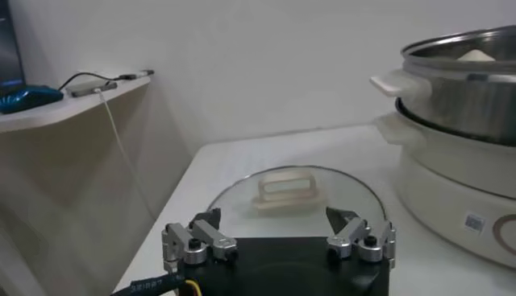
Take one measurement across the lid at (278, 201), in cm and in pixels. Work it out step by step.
True size ~ 28.3 cm
Endpoints: (212, 202), (379, 200)
Apparent size = sqrt((379 - 212)**2 + (202 - 200)**2) = 167 px
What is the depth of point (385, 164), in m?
0.515
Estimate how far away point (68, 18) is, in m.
0.663
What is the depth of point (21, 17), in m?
0.670
